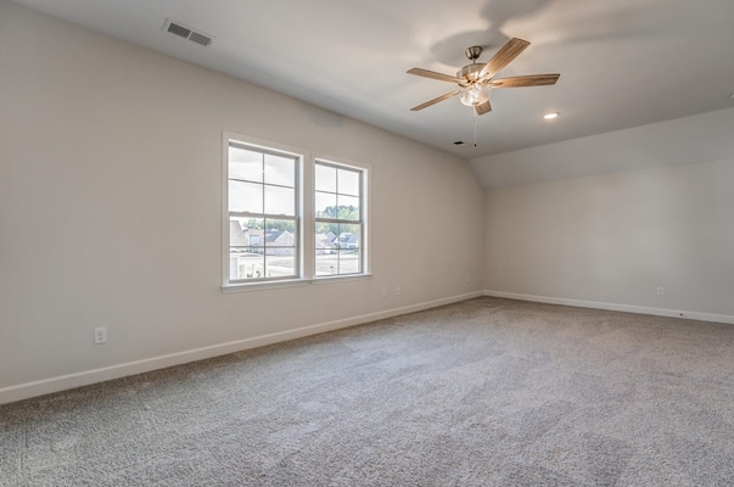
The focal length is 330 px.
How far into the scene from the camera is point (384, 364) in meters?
3.18

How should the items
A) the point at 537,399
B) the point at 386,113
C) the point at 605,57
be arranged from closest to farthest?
the point at 537,399
the point at 605,57
the point at 386,113

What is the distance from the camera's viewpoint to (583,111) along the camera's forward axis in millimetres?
4174

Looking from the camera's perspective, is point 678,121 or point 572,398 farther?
point 678,121

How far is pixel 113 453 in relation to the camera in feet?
5.98

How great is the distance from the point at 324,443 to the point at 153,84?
322cm

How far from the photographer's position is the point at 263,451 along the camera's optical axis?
1.85 m

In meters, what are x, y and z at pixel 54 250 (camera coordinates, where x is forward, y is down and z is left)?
(2.53, 0.05, 2.36)

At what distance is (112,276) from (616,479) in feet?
12.0

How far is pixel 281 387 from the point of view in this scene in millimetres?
2657

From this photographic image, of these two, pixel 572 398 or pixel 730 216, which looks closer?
pixel 572 398

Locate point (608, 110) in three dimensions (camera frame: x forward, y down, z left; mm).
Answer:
(4122, -1644, -2980)

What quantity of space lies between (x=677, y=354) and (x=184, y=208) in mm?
5158

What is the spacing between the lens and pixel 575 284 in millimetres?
6054

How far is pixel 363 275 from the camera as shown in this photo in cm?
469

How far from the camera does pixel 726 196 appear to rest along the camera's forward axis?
474 centimetres

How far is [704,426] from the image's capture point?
6.87ft

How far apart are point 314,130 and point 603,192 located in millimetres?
5053

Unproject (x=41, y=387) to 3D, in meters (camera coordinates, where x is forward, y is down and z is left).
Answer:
(2.48, 1.08, 2.42)

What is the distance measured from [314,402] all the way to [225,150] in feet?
8.32

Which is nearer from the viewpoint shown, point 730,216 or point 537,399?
point 537,399

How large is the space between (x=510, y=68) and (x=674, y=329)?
13.4ft

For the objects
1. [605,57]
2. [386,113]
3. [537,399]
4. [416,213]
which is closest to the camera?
[537,399]
